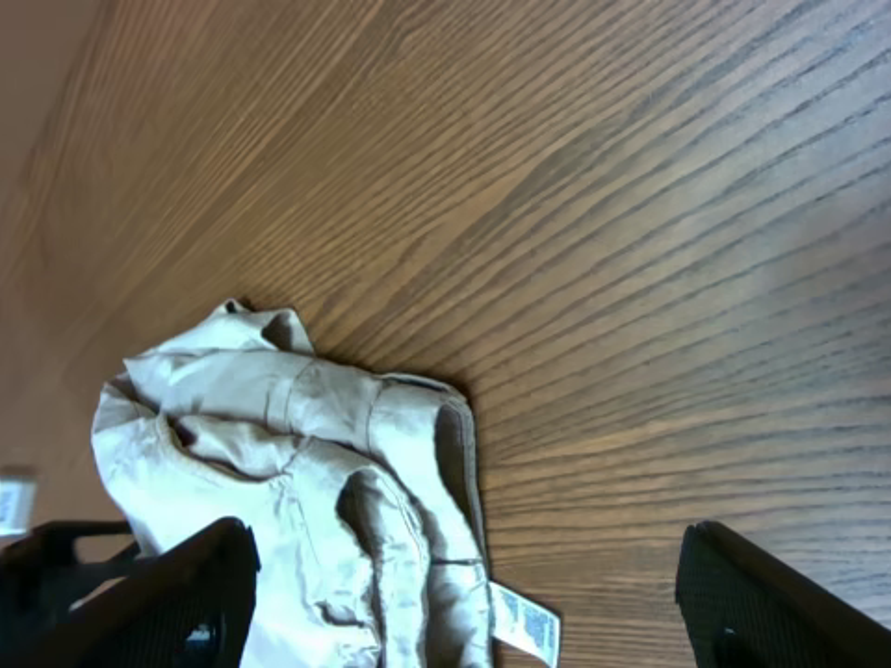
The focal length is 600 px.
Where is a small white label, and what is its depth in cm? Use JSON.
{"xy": [12, 490], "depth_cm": 39.6}
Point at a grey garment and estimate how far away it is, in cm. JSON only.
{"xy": [255, 433], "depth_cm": 33.0}
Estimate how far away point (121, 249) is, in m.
0.480
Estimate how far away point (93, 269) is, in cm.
52.1
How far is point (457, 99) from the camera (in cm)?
26.7
